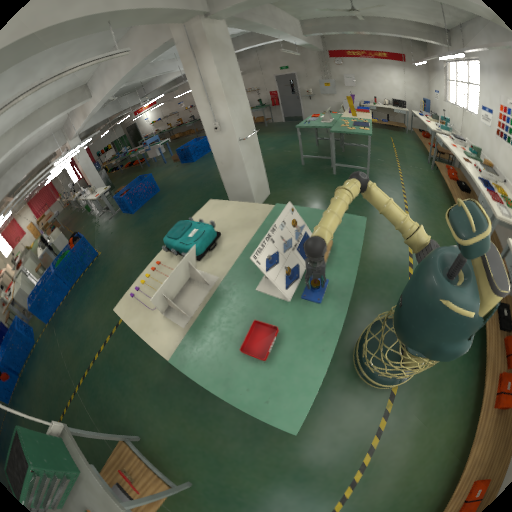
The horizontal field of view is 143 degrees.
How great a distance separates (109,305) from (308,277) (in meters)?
2.800

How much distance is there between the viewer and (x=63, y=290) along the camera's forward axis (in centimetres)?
288.2

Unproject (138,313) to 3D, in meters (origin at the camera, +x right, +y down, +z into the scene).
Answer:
(-0.747, 0.366, 1.126)

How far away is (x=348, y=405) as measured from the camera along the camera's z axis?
1126 mm

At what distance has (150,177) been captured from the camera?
14.349ft

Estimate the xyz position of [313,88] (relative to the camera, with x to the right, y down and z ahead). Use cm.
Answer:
(206.4, -601.2, 546.0)

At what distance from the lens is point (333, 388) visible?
125.0 cm

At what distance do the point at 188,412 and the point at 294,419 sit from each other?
4.027 feet

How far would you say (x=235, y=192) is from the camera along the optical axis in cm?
290.6

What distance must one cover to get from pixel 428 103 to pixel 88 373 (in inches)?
359.11

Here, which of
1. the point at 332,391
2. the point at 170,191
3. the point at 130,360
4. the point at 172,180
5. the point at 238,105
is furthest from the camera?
the point at 172,180

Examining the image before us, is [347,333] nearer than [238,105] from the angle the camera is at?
Yes

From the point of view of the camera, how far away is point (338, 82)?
4.872 meters

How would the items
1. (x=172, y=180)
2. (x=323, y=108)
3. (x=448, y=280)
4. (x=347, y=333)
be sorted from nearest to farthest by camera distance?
(x=448, y=280), (x=347, y=333), (x=172, y=180), (x=323, y=108)

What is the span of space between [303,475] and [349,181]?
190.1cm

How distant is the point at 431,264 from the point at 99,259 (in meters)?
4.587

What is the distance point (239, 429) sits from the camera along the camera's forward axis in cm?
117.0

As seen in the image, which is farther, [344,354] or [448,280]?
[344,354]

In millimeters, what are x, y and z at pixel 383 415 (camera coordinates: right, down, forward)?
(938, 1173, 979)

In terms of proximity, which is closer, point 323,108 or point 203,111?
point 203,111

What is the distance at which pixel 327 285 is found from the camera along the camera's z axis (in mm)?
966

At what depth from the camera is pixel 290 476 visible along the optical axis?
0.834 metres

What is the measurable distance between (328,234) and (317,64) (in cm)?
779.8
